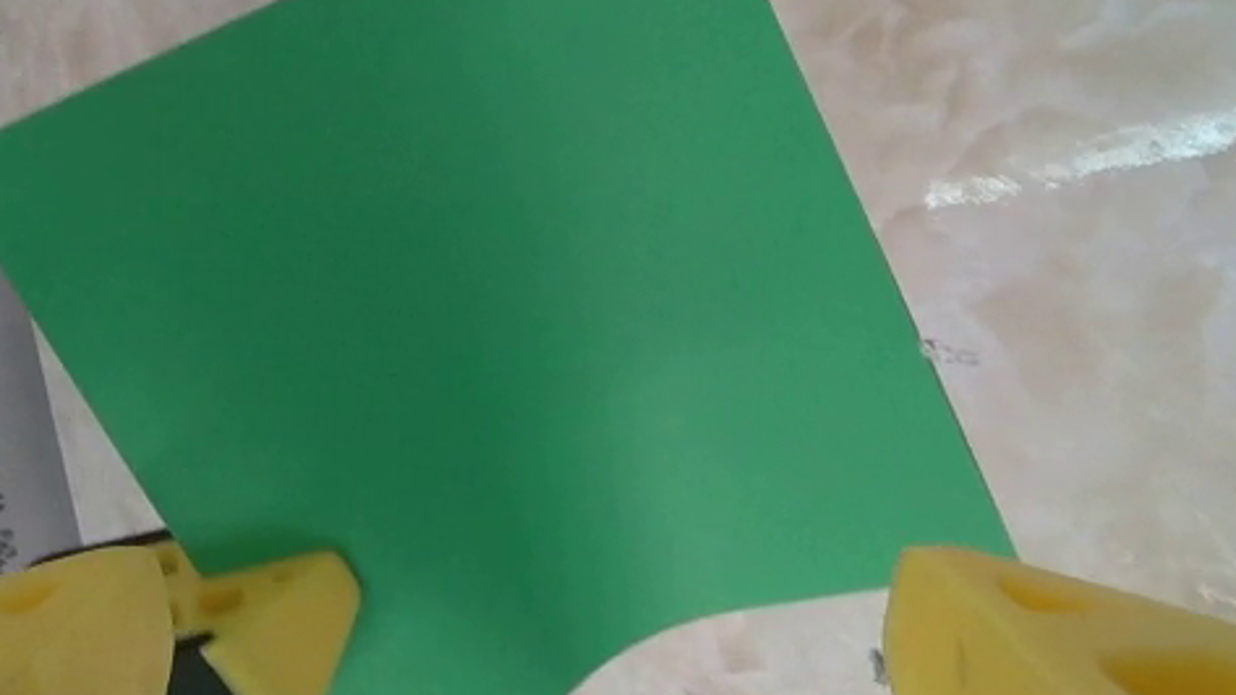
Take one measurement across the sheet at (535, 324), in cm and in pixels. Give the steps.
Actual span ≈ 16.7 cm
Edge pixels: (162, 516), (843, 167)
Span in pixels = √((843 − 162)² + (516 − 167)²) = 765 px
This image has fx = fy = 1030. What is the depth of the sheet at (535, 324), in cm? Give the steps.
Distance = focal length × actual span / span in pixels = 1030 × 16.7 / 765 = 22.5 cm
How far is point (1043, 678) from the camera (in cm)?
6.7
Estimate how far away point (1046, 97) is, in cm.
19.3
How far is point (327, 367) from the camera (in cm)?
22.4
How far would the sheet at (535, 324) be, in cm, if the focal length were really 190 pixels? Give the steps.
Distance = focal length × actual span / span in pixels = 190 × 16.7 / 765 = 4.1 cm
